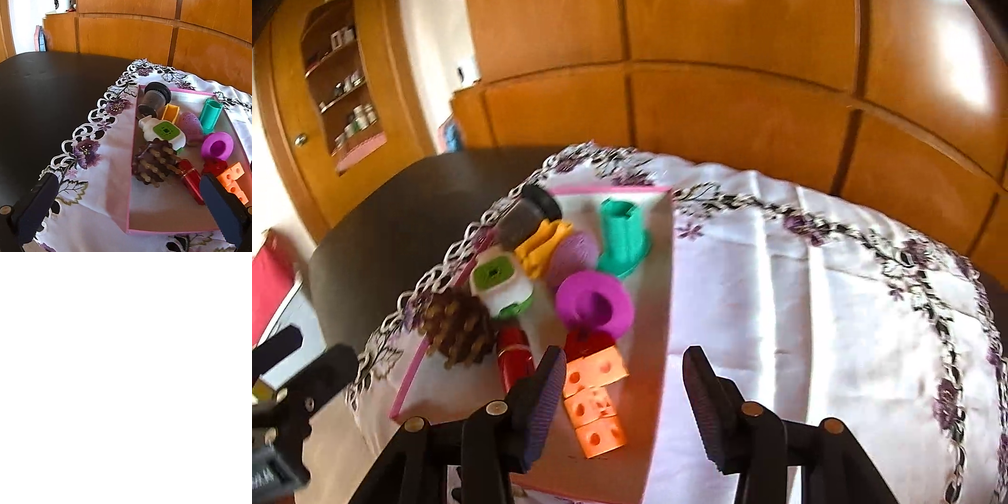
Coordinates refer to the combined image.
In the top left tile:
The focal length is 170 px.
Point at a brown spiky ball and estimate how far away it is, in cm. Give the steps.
Position in the image: (153, 163)
Edges: (132, 173), (176, 154)
Apparent size = √((176 − 132)² + (173 − 154)²) = 48 px
True size ≈ 6.1 cm
Distance from the camera = focal length × true size ÷ apparent size = 170 × 6.1 ÷ 48 = 21.6 cm
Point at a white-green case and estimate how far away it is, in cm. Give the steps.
Position in the image: (164, 131)
Edges: (138, 124), (185, 140)
Apparent size = √((185 − 138)² + (140 − 124)²) = 50 px
True size ≈ 7.7 cm
Distance from the camera = focal length × true size ÷ apparent size = 170 × 7.7 ÷ 50 = 26.2 cm
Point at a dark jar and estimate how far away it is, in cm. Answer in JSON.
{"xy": [155, 97], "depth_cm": 30.6}
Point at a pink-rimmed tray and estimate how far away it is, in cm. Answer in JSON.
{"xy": [130, 179], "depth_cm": 20.7}
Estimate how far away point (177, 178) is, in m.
0.232
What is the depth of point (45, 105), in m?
0.359
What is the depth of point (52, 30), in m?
0.661
